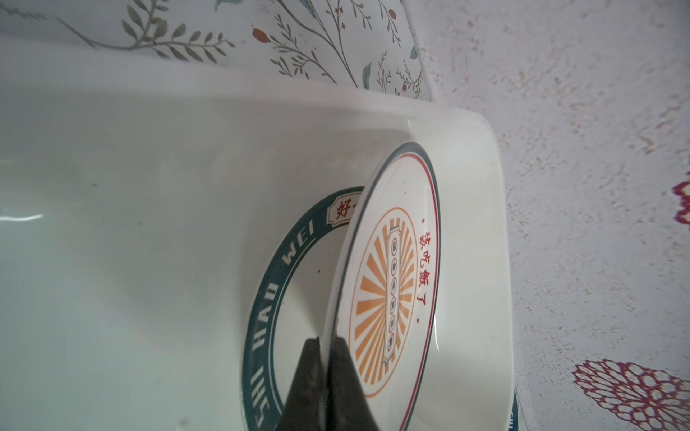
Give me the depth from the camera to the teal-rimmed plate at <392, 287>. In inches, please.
6.3 inches
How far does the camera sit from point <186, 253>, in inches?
4.5 inches
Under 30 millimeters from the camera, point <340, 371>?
Nope
